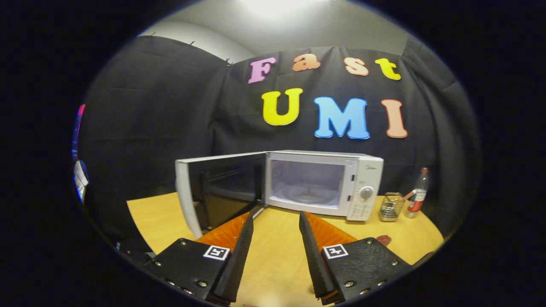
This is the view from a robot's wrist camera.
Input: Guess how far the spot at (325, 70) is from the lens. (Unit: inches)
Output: Maybe 30.0 in.
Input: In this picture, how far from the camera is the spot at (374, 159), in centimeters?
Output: 31.6 cm from the camera.
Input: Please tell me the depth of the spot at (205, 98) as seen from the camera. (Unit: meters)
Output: 0.956 m from the camera.
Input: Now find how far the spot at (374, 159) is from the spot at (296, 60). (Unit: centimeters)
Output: Approximately 106.9 cm.
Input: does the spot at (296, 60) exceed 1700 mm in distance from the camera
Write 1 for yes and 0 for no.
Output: 0
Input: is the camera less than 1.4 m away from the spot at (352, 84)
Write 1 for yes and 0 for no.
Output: 1
